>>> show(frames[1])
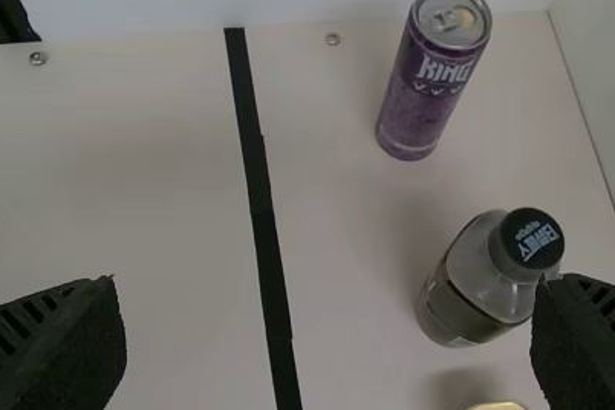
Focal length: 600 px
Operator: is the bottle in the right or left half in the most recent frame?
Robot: right
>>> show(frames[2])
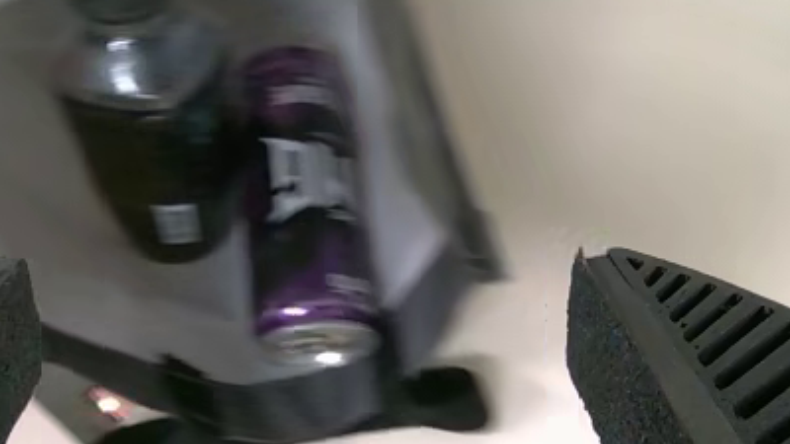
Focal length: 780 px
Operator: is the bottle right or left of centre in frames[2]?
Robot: left
